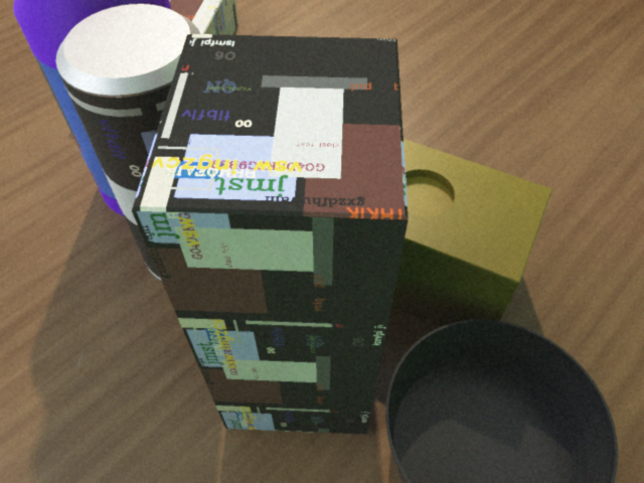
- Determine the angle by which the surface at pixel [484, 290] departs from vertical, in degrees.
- approximately 0°
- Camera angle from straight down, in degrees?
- approximately 36°
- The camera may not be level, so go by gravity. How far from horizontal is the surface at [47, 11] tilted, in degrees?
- approximately 60°
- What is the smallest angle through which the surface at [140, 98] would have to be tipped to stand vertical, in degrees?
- approximately 2°
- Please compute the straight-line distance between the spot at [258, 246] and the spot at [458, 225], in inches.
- approximately 5.2 inches
